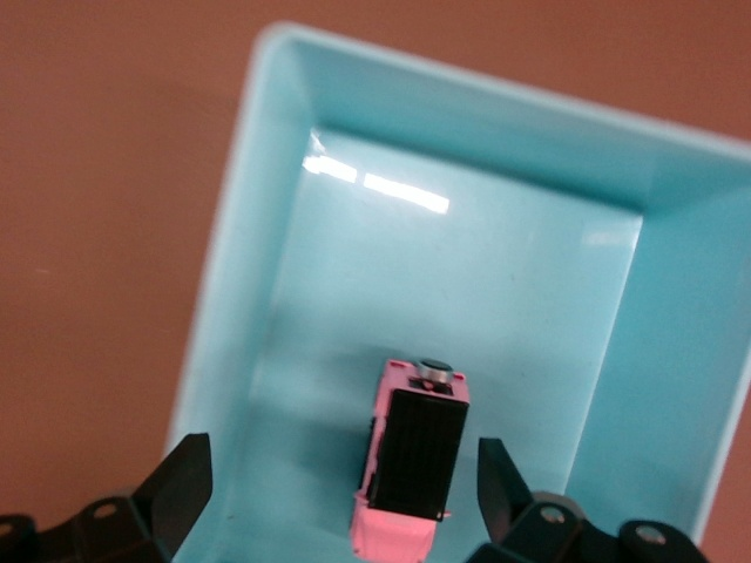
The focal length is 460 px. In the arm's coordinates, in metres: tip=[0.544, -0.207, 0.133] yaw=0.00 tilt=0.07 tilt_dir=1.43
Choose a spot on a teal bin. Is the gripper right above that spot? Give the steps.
Teal bin: pixel (548, 243)
Spot straight below the gripper: (357, 366)
Gap right in the image ~ 0.124 m
Gap up in the image ~ 0.078 m
Image right, in the arm's axes = (cos(yaw), sin(yaw)) = (cos(0.00), sin(0.00)) = (1.000, 0.000)
Image up, in the arm's axes = (-sin(yaw), cos(yaw)) = (0.000, 1.000)
Move = gap right * image right + gap up * image up = 0.124 * (1.000, 0.000) + 0.078 * (0.000, 1.000) = (0.124, 0.078) m
Goal = tip + move = (0.544, -0.207) + (0.124, 0.078) = (0.668, -0.129) m
Length of the move = sqrt(0.124**2 + 0.078**2) = 0.146 m
Lined up (within 0.02 m)? 0.146 >= 0.02, so no
